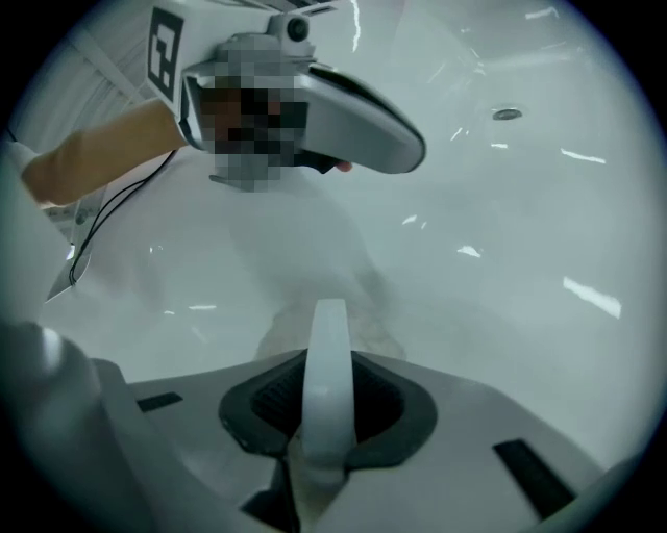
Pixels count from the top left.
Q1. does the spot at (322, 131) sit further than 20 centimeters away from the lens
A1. nope

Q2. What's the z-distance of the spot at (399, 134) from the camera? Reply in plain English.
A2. Its depth is about 6 centimeters.

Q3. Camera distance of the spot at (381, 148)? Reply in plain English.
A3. 7 centimeters.

